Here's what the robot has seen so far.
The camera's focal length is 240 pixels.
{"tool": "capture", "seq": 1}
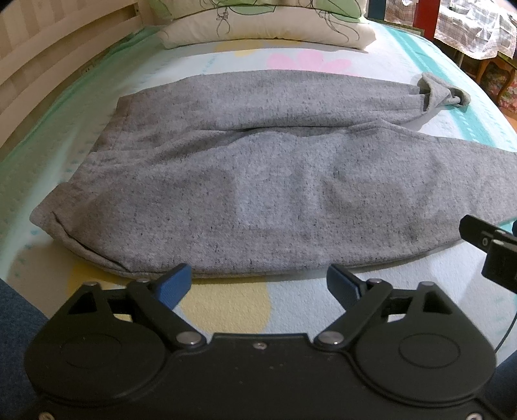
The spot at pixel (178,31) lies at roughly 550 mm from the camera.
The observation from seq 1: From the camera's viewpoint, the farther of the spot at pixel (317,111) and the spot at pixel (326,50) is the spot at pixel (326,50).
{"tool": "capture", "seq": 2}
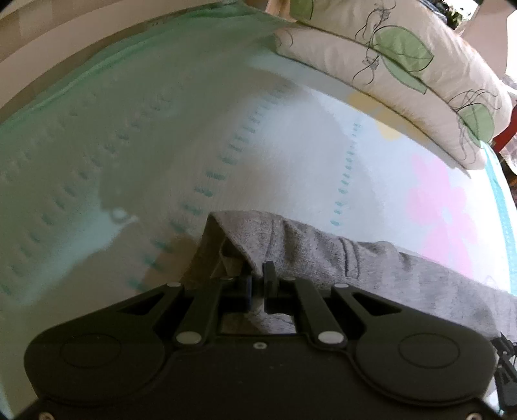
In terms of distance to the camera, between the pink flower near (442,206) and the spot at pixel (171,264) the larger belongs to the pink flower near (442,206).
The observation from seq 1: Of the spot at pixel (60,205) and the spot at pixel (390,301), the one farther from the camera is the spot at pixel (60,205).
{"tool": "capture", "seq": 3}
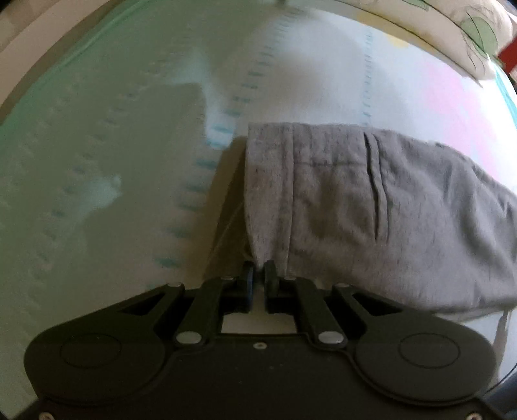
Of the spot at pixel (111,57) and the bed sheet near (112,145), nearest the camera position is the bed sheet near (112,145).
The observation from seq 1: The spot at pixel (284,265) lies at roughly 199 mm from the camera.
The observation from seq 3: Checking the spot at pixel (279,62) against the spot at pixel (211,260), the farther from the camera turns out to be the spot at pixel (279,62).
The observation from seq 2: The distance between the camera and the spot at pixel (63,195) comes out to 203 mm.
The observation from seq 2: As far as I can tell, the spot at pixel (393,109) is 495 mm from the camera.
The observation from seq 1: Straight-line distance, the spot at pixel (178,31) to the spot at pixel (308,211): 688 mm.
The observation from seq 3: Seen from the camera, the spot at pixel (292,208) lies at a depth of 166 mm.
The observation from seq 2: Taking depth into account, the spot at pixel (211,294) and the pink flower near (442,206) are 459 mm apart.
